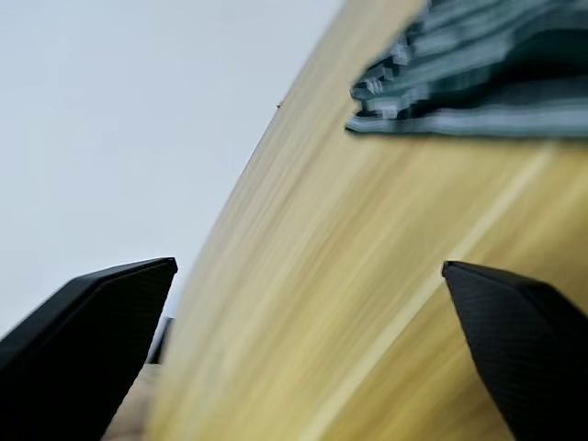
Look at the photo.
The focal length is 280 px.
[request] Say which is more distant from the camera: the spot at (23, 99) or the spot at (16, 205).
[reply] spot at (16, 205)
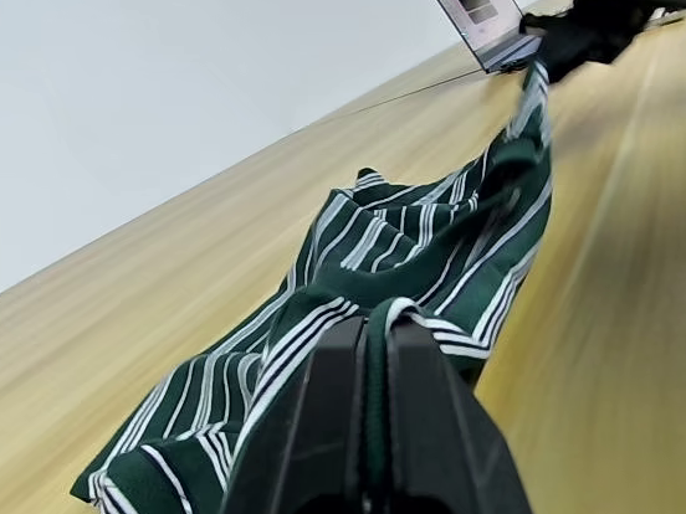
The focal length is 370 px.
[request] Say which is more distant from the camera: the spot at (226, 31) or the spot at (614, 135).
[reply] spot at (226, 31)
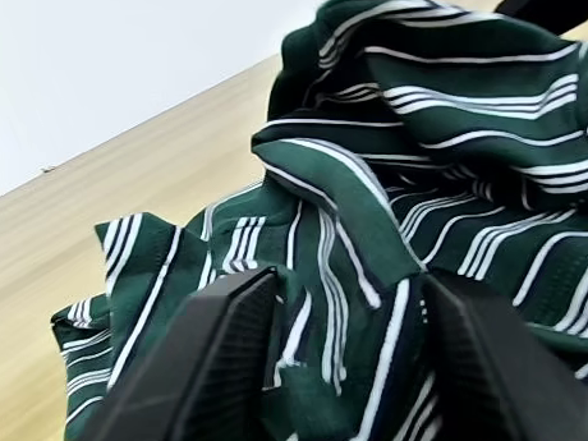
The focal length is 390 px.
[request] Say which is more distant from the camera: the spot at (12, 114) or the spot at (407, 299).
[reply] spot at (12, 114)
